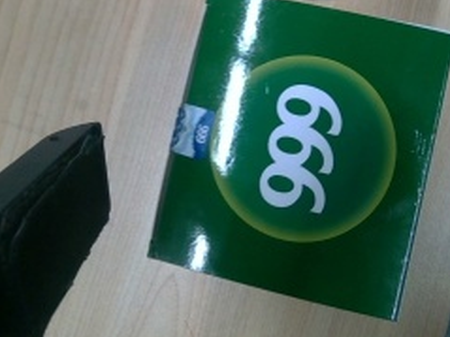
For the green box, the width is 3 inches.
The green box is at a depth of 5 inches.
